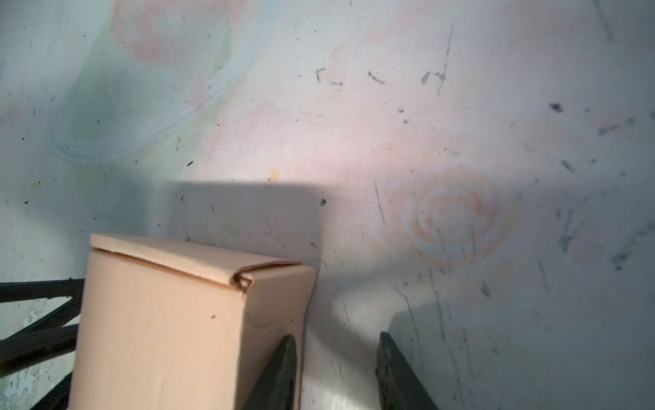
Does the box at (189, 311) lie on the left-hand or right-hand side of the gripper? left
